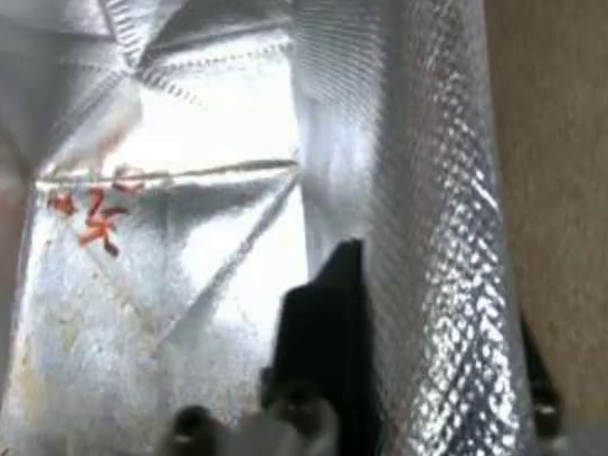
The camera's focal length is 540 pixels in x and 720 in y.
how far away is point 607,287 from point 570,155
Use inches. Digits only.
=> 3.6
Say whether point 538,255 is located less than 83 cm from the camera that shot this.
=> yes
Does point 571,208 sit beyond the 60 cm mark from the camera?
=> no
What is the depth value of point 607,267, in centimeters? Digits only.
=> 34.7
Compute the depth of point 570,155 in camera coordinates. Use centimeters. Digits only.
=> 39.6
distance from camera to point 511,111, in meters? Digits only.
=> 0.422
